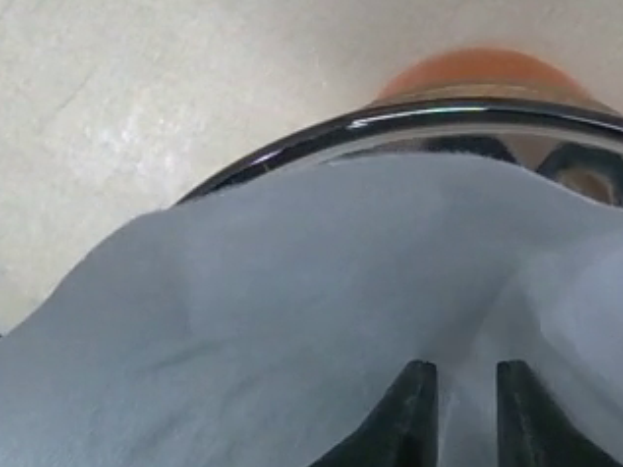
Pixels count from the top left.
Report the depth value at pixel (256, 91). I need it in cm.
29.4 cm.
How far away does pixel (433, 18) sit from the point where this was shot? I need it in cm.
27.6 cm.
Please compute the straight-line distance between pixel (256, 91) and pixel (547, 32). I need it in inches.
3.8 in.
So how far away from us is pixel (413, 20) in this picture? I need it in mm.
277 mm.
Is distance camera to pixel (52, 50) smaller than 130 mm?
No.
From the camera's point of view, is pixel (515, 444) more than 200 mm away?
No.
